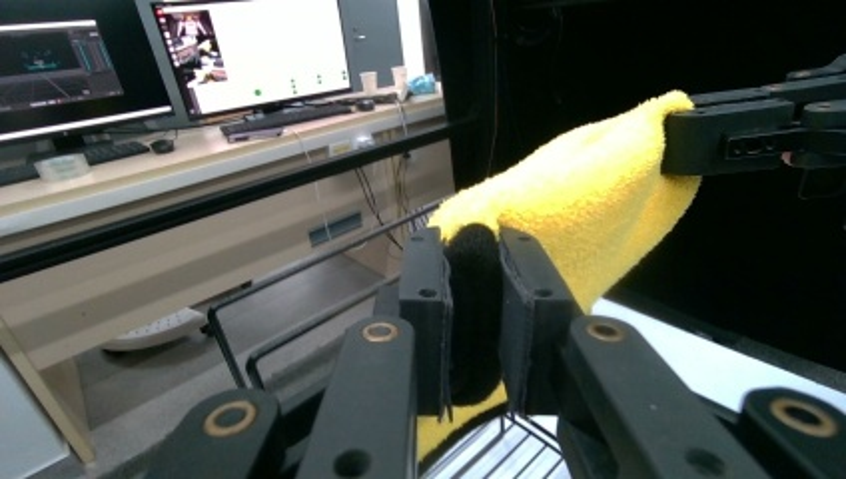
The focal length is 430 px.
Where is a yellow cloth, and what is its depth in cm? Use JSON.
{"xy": [585, 194], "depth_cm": 13.8}
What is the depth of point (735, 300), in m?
1.255
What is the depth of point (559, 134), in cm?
146.7
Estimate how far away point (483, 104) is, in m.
1.358
